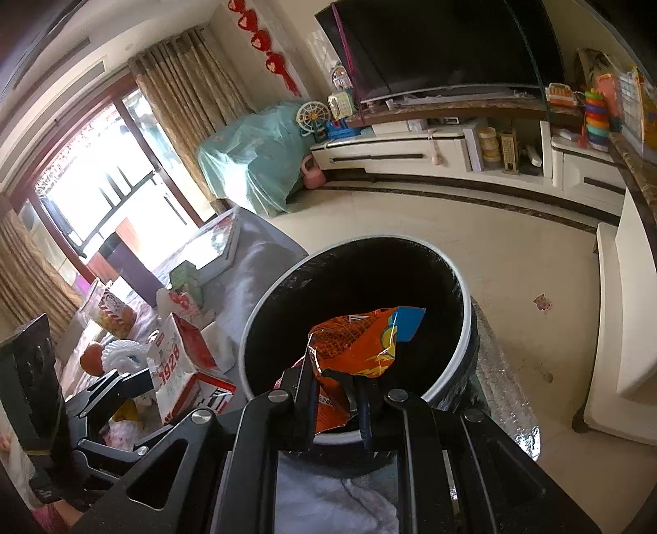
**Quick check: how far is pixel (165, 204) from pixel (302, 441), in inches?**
146.2

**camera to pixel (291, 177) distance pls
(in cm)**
163.0

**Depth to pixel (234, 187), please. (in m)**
1.762

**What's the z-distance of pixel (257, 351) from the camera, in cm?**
22.3

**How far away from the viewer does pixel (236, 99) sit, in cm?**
189.1

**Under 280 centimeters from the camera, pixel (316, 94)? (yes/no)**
Yes

